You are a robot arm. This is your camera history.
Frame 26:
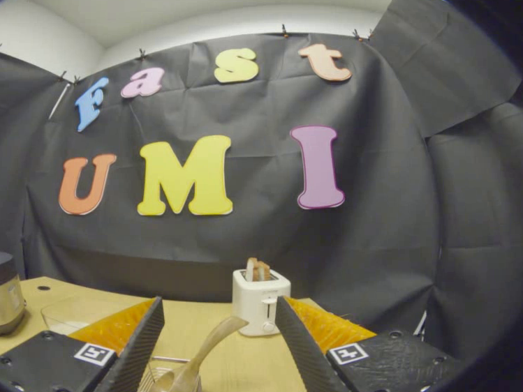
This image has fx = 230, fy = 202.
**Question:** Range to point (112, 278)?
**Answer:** Around 67.4cm.

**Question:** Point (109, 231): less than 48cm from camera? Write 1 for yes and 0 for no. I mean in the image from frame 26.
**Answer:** 0

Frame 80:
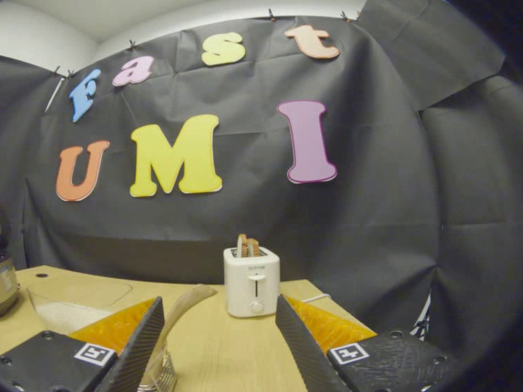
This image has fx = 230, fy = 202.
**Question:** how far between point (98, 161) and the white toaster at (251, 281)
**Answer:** Around 79.1cm.

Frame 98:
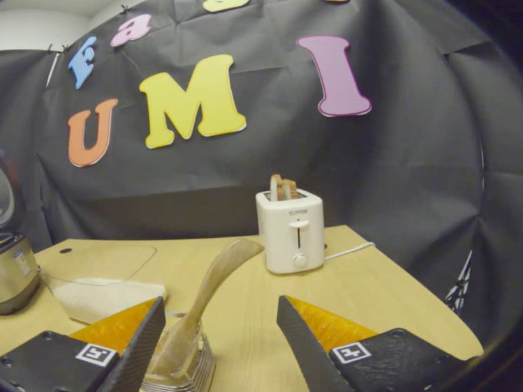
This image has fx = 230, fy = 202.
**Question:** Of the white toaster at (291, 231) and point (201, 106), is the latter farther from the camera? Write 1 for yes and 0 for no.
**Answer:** 1

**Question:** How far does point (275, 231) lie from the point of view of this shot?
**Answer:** Around 44.3cm.

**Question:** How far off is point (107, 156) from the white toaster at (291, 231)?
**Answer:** Around 71.4cm.

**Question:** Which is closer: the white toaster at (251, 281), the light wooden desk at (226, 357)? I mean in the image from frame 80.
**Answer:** The light wooden desk.

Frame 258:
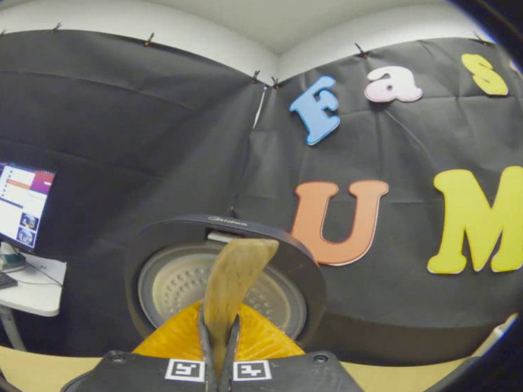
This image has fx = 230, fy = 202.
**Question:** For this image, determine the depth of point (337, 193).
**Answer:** Around 71.3cm.

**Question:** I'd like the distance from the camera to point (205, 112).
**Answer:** Around 102.6cm.

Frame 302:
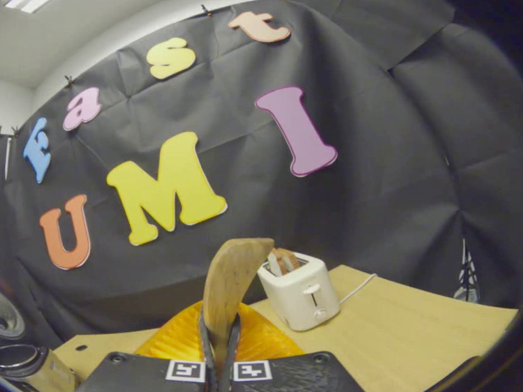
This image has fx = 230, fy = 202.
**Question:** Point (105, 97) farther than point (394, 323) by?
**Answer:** Around 32.5cm.

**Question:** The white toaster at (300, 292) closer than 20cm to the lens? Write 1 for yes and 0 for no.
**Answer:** 0

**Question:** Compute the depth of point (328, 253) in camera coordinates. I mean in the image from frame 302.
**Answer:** Around 66.9cm.

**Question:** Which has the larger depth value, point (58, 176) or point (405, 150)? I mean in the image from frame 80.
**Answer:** Point (58, 176).

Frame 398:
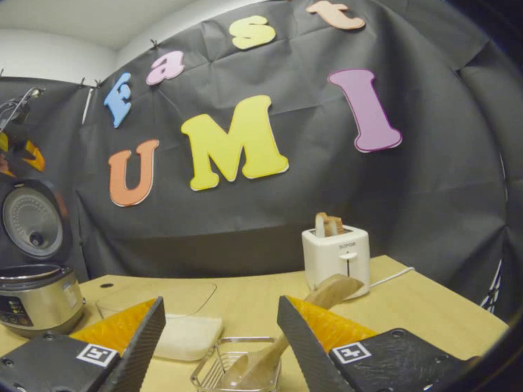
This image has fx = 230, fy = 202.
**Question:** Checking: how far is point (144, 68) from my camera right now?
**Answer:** Around 88.3cm.

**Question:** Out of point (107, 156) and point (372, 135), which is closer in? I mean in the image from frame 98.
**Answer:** Point (372, 135).

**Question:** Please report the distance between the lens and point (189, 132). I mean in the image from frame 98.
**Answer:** Around 65.9cm.

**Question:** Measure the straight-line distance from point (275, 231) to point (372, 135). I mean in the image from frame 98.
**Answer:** Around 42.8cm.

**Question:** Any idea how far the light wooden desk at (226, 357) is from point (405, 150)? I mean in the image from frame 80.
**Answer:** Around 80.7cm.

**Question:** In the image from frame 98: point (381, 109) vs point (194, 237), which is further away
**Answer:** Point (194, 237).

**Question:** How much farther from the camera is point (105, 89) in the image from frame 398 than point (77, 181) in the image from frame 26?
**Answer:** 20.3cm.

